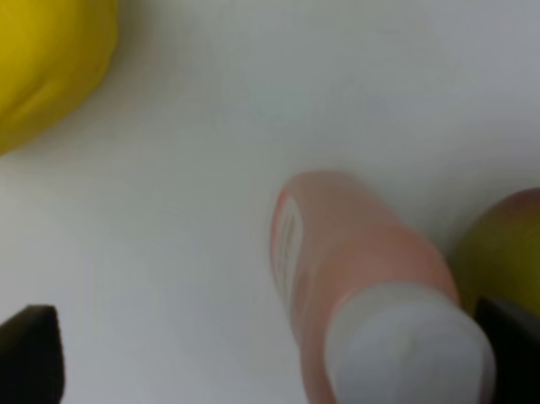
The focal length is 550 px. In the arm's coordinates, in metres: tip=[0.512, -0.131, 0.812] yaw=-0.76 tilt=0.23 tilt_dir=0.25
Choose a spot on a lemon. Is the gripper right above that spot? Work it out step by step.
Lemon: pixel (23, 51)
Going straight down, the gripper lands at: (233, 228)
Offset right in the image ≈ -0.054 m
Offset up in the image ≈ 0.061 m
Image right, in the arm's axes = (cos(yaw), sin(yaw)) = (cos(-0.76), sin(-0.76)) = (0.725, -0.689)
Image up, in the arm's axes = (-sin(yaw), cos(yaw)) = (0.689, 0.725)
Move = offset right × image right + offset up × image up = -0.054 × (0.725, -0.689) + 0.061 × (0.689, 0.725) = (0.003, 0.081) m
New position = tip + move = (0.512, -0.131) + (0.003, 0.081) = (0.515, -0.050) m
Distance to move = √(0.003² + 0.081²) = 0.081 m
Lined up (within 0.02 m)? 0.081 ≥ 0.02, so no
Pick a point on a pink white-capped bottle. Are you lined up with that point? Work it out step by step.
Pink white-capped bottle: pixel (358, 286)
Going straight down, the gripper lands at: (233, 228)
Offset right in the image ≈ 0.017 m
Offset up in the image ≈ 0.012 m (as if seen from straight overhead; perspective puts the point's pixel below the landing spot)
Image right, in the arm's axes = (cos(yaw), sin(yaw)) = (cos(-0.76), sin(-0.76)) = (0.725, -0.689)
Image up, in the arm's axes = (-sin(yaw), cos(yaw)) = (0.689, 0.725)
Move = offset right × image right + offset up × image up = 0.017 × (0.725, -0.689) + 0.012 × (0.689, 0.725) = (0.021, -0.003) m
New position = tip + move = (0.512, -0.131) + (0.021, -0.003) = (0.533, -0.134) m
Distance to move = √(0.021² + (-0.003)²) = 0.021 m
Lined up (within 0.02 m)? 0.021 ≥ 0.02, so no
